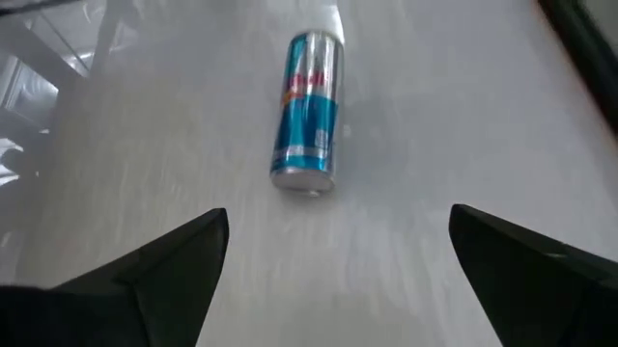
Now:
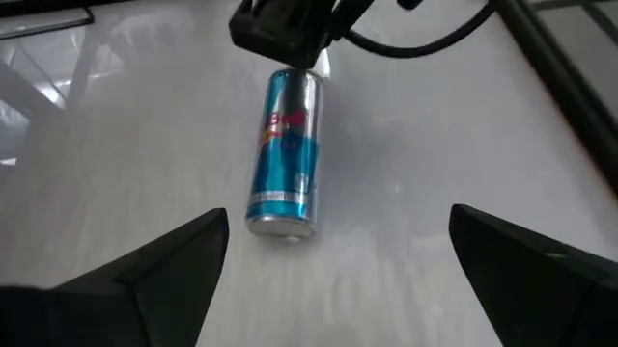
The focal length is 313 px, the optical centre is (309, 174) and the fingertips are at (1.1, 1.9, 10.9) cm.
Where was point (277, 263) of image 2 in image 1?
[298, 217]
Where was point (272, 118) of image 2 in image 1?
[293, 80]
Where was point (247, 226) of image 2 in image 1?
[271, 179]
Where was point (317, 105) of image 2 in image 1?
[336, 67]
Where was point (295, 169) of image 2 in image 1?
[316, 126]
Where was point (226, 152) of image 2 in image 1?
[247, 114]
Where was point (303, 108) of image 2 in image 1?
[323, 69]
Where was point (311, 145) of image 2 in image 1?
[330, 104]
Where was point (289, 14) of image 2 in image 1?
out of view
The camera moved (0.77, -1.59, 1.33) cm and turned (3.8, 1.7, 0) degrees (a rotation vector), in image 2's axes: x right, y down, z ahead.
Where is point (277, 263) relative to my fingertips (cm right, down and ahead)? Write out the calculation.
Match in image 1: (298, 217)
Lens distortion: small
Without the rotation = (298, 217) rotated by (-3.8, -1.7, 0) degrees = (289, 238)
Parallax in y = 238 − 263 = -25 px
Pixels from centre = 238 − 174 = 64 px
Depth = (focal length × move down − pixels from centre × move ahead) ÷ parallax = (313 × (-1.59) − 64 × 1.33) ÷ (-25) = (-497.67 − 85.12) ÷ (-25) = -582.79 ÷ (-25) = 23.3 cm
Right of the camera = (x − centre x) × depth ÷ focal length = (277 − 309) × 23.3 ÷ 313 = -2.4 cm
Down from the camera = (y − centre y) × depth ÷ focal length = (263 − 174) × 23.3 ÷ 313 = 6.6 cm
Offset = (right, down, depth) − fingertips = (-2.4, 6.6, 23.3) − (1.1, 1.9, 10.9) = (-3.5, 4.7, 12.4) cm
If I closed now, would that point be between the fingertips? no
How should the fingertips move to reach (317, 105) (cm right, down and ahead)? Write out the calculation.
Match in image 1: (336, 67)
Lens distortion: small
Without the rotation = (336, 67) rotated by (-3.8, -1.7, 0) degrees = (326, 90)
Parallax in y = 90 − 105 = -15 px
Pixels from centre = 90 − 174 = -84 px
Depth = (focal length × move down − pixels from centre × move ahead) ÷ parallax = (313 × (-1.59) − (-84) × 1.33) ÷ (-15) = (-497.67 − (-111.72)) ÷ (-15) = -385.95 ÷ (-15) = 25.7 cm
Right of the camera = (x − centre x) × depth ÷ focal length = (317 − 309) × 25.7 ÷ 313 = 0.7 cm
Down from the camera = (y − centre y) × depth ÷ focal length = (105 − 174) × 25.7 ÷ 313 = -5.7 cm
Offset = (right, down, depth) − fingertips = (0.7, -5.7, 25.7) − (1.1, 1.9, 10.9) = (-0.4, -7.6, 14.8) cm
If I closed now, would that point be between the fingertips? no
